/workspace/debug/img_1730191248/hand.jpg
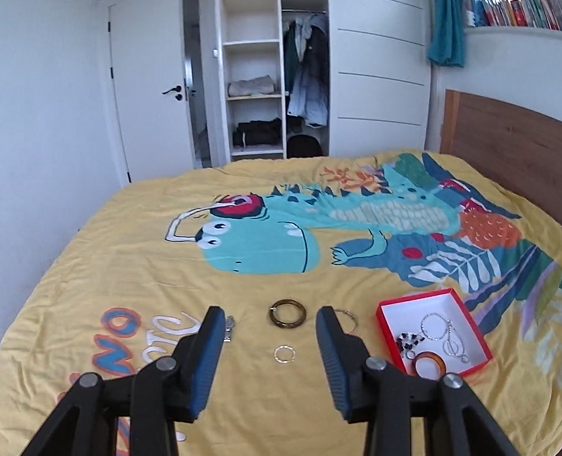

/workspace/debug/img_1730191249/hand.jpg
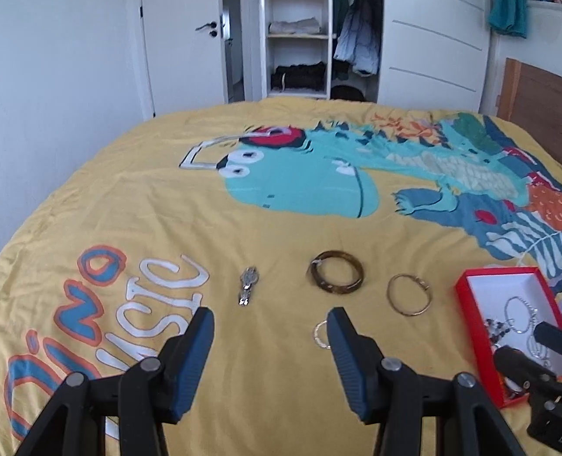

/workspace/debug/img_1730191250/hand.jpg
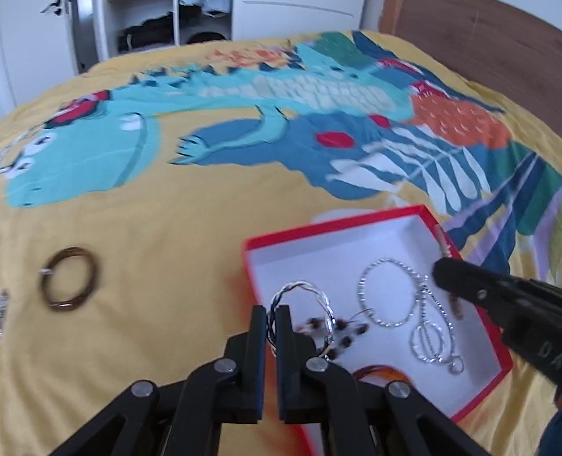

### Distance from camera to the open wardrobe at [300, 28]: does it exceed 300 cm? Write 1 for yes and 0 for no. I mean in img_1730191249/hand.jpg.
0

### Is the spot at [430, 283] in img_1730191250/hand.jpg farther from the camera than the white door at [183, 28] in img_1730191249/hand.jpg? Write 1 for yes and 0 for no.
0

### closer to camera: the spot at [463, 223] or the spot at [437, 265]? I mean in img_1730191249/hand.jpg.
spot at [437, 265]

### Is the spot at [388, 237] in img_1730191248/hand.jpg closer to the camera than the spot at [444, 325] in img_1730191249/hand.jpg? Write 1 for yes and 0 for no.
0

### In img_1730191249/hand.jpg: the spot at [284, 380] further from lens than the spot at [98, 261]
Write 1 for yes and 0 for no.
0

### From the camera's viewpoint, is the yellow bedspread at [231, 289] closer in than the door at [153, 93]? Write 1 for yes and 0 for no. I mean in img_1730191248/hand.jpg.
1

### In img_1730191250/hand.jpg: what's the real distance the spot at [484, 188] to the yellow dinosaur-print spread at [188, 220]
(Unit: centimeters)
46.6

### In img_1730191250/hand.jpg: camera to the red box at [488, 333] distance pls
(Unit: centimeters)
18.9

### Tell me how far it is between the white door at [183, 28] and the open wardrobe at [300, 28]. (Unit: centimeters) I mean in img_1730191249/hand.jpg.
83.0

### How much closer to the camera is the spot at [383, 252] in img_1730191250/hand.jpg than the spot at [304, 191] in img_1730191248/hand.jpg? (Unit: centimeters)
76.0

